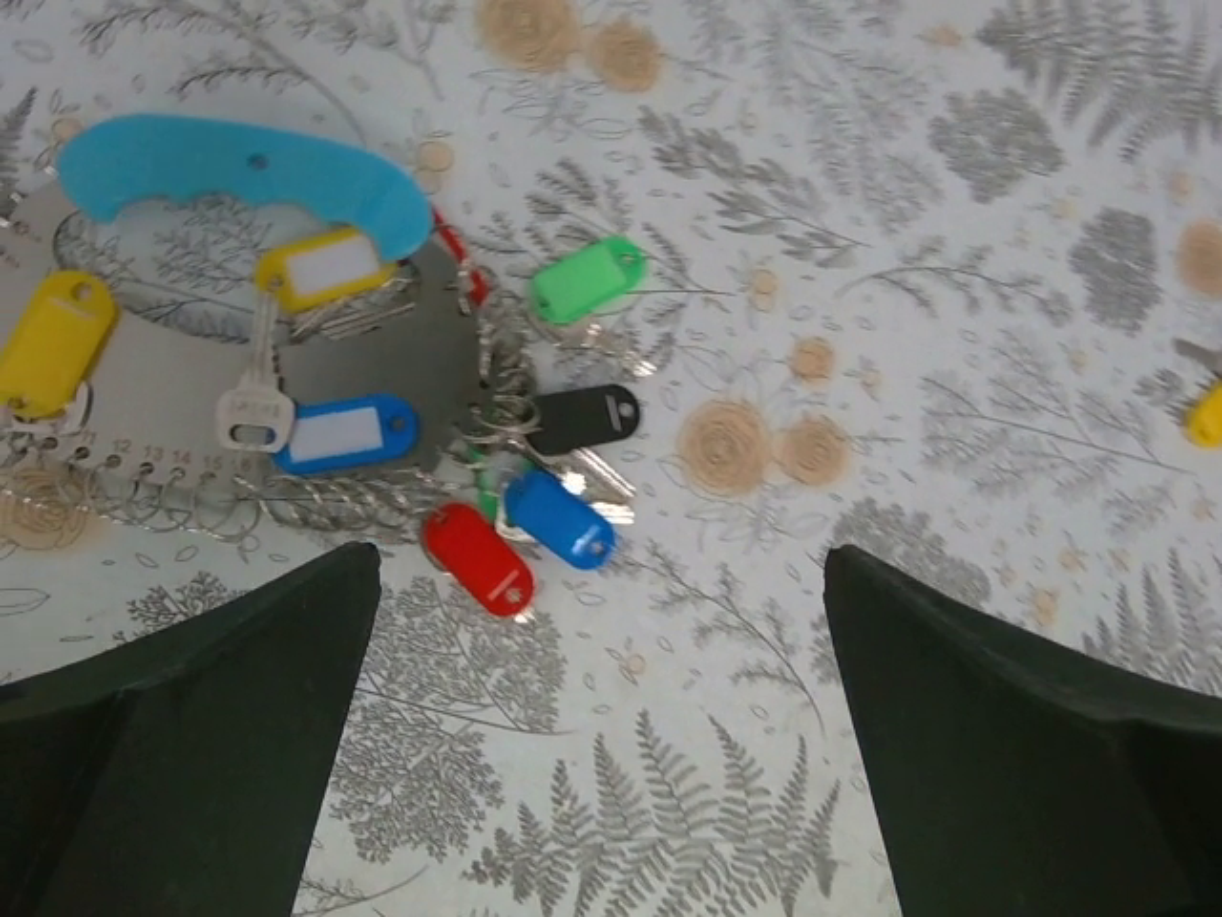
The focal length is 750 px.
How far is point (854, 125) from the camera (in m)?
0.32
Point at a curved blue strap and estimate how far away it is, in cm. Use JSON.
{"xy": [125, 161], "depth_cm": 23.8}
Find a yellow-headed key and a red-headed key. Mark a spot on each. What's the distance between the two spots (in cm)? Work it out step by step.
Yellow-headed key: at (333, 266), depth: about 25.9 cm
Red-headed key: at (461, 539), depth: about 26.4 cm
Difference in the image plane: about 10.6 cm
Depth difference = 26.4 - 25.9 = 0.5 cm
Distance = sqrt(difference in the image plane^2 + depth difference^2) = sqrt(10.6^2 + 0.5^2) = 10.6 cm
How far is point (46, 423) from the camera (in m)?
0.23
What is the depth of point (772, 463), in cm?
30.7
